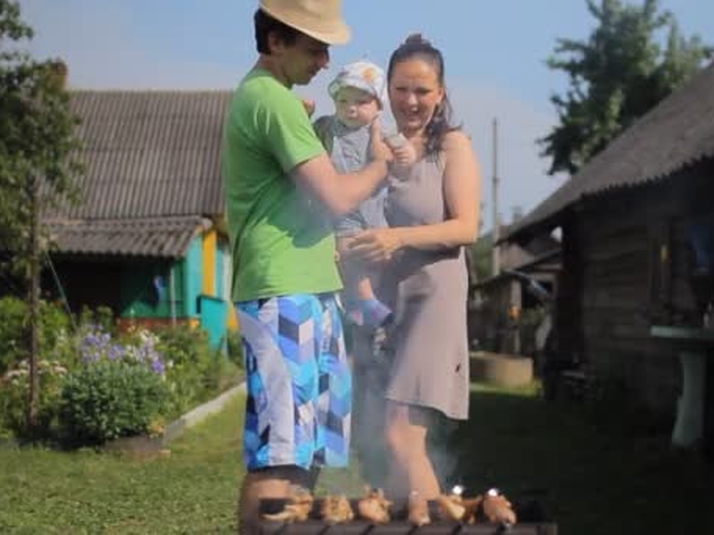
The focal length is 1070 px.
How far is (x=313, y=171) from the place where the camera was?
2.78 m

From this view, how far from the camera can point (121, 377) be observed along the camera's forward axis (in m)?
8.48

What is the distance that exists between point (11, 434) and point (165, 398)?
1271 millimetres

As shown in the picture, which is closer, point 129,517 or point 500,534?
point 500,534

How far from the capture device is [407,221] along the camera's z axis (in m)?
3.40

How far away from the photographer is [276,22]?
113 inches

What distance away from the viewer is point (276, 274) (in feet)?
9.29

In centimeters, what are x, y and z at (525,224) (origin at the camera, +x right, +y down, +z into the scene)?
(238, -61, 1523)

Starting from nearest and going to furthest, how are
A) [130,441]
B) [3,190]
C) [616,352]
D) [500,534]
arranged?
[500,534]
[130,441]
[3,190]
[616,352]

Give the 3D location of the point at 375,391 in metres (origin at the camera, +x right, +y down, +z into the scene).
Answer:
(0.06, 0.40, 3.43)

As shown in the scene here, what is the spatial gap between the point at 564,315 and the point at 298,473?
13.5 m

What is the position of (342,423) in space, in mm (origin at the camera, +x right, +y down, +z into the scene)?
(-40, 422, 2906)

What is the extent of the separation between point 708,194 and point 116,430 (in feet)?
17.9

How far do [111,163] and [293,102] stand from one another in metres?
19.2

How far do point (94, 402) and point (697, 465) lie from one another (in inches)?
177

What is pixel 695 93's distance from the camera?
13058 millimetres

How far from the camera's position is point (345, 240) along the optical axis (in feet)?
10.4

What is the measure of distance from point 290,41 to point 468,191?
2.49 ft

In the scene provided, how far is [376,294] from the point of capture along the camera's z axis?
340cm

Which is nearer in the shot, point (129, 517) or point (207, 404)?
point (129, 517)

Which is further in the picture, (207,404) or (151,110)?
(151,110)

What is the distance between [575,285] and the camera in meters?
15.5

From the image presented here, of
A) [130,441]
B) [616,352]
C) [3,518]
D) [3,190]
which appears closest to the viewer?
[3,518]
